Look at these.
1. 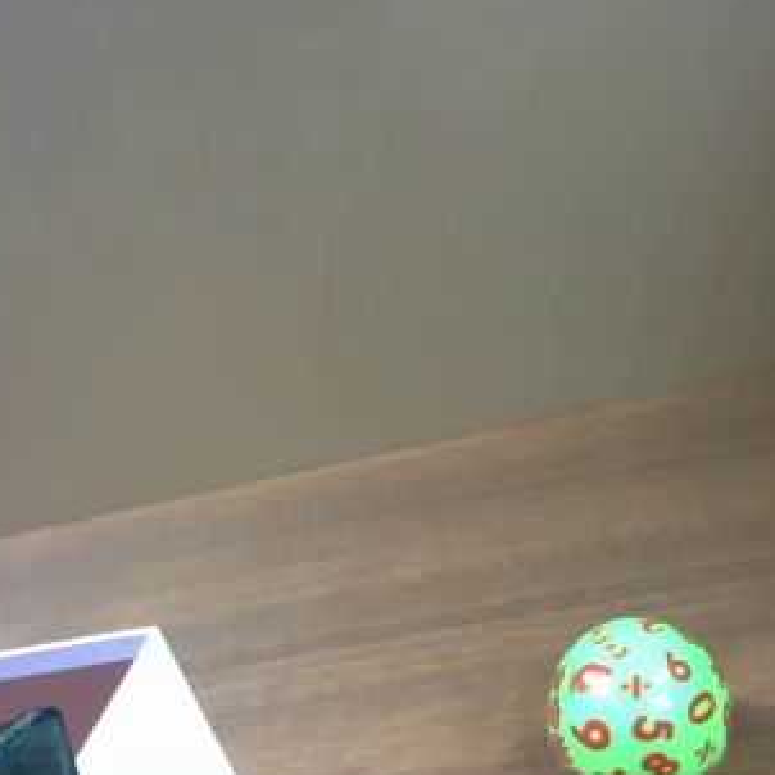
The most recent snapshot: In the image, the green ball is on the right.
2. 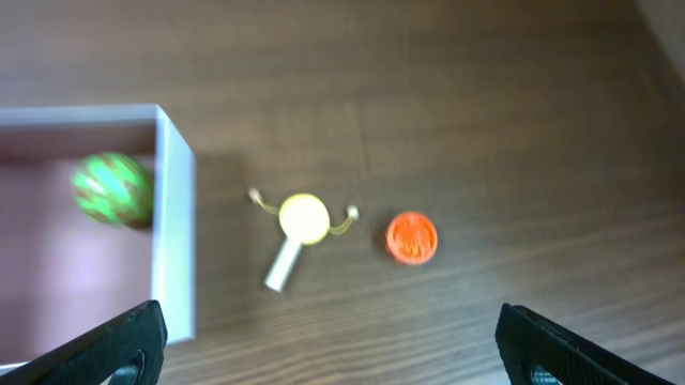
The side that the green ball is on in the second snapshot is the left.
